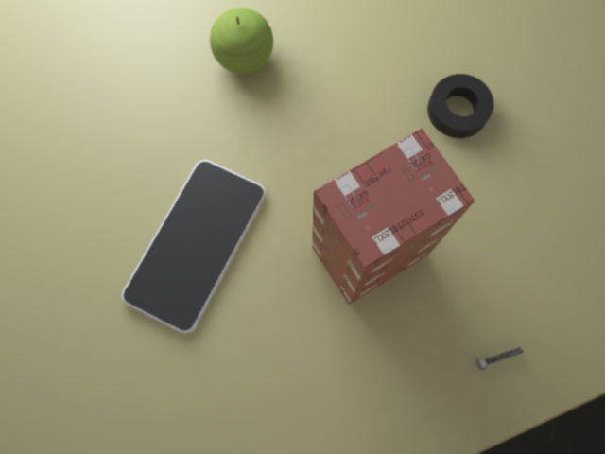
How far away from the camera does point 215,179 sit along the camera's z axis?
57.5 centimetres

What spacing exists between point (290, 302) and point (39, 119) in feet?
1.05

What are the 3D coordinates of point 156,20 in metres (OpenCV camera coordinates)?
(-0.157, -0.222, 0.634)

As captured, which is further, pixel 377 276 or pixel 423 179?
pixel 377 276

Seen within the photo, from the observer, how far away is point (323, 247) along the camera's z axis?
0.50 meters

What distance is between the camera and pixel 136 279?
1.799 ft

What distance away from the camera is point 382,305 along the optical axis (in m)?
0.55

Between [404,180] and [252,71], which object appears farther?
[252,71]

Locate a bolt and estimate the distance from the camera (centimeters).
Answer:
(498,357), 52.5 centimeters

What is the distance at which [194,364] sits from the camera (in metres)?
0.54

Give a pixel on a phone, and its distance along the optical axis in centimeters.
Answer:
(194, 246), 55.7 centimeters

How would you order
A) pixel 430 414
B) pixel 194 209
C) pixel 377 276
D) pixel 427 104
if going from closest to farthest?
pixel 377 276 < pixel 430 414 < pixel 194 209 < pixel 427 104

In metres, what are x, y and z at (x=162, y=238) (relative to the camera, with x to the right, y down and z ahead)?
(-0.133, 0.011, 0.559)

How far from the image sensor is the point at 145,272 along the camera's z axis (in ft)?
1.80

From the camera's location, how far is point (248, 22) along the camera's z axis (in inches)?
22.27

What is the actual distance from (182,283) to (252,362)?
0.10 meters

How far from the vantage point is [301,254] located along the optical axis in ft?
1.84

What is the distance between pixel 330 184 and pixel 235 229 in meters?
0.18

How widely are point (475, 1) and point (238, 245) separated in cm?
36.8
